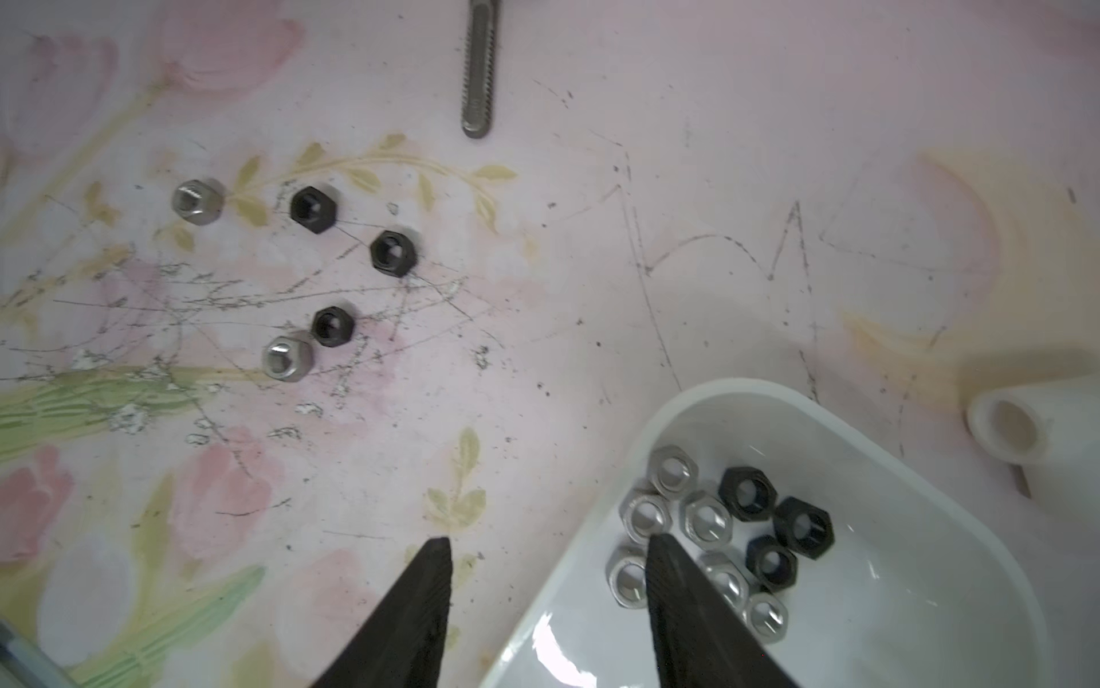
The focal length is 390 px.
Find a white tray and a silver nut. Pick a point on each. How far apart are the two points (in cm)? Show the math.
White tray: at (914, 608), depth ≈ 19.7 cm
Silver nut: at (196, 199), depth ≈ 25.5 cm
Offset across the image ≈ 47.1 cm
Depth offset = 25.5 - 19.7 = 5.8 cm
Straight-line distance = √(offset across the image² + depth offset²) = √(47.1² + 5.8²) = 47.5 cm
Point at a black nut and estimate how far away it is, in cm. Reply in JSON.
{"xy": [804, 524], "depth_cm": 20.1}
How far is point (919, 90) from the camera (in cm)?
24.0
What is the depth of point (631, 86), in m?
0.251
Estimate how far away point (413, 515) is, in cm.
22.0
